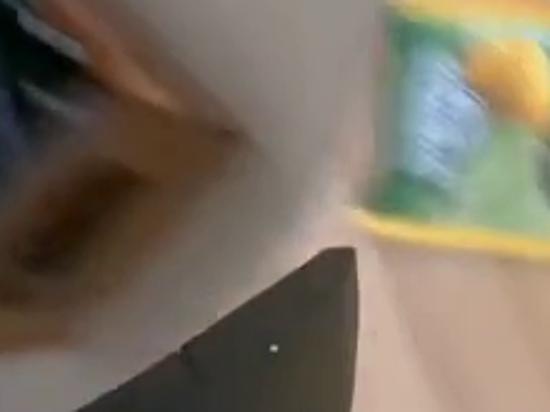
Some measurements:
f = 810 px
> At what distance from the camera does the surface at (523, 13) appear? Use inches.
8.0
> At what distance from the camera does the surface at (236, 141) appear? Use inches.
9.1
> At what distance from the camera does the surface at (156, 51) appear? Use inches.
9.6
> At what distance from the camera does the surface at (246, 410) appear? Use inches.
2.6
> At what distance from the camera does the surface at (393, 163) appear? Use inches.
8.4
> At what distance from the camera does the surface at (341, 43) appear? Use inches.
8.8
